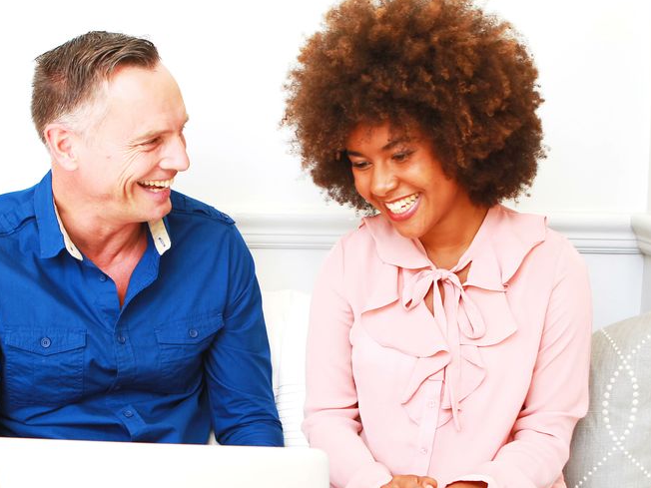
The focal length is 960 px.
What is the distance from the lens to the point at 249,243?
2.15 meters

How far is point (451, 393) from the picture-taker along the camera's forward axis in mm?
1512

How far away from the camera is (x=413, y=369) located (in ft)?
5.06

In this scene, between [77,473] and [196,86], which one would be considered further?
[196,86]

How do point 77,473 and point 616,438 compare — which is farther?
point 616,438

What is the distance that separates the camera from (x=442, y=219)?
162 cm

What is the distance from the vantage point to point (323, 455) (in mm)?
1001

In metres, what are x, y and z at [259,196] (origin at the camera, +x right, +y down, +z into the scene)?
(-0.15, -0.11, 2.16)

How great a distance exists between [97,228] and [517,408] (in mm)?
770

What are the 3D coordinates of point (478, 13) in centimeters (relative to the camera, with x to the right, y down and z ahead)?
(24, -37, 154)

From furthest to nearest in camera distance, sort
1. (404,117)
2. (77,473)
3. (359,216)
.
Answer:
(359,216) → (404,117) → (77,473)

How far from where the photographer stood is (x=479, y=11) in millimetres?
1550

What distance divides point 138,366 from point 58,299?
0.18m

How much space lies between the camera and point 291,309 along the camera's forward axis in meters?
1.91

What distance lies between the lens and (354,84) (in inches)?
58.5

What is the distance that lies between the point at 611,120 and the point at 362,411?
36.6 inches

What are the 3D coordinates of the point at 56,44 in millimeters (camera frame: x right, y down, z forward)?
(-609, -452, 2160)

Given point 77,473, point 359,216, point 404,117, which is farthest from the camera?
point 359,216

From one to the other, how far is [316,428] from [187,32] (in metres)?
1.00

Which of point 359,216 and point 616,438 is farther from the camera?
point 359,216

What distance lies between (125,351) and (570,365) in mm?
740

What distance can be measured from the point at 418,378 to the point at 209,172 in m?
0.84

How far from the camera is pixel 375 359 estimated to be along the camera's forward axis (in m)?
1.56
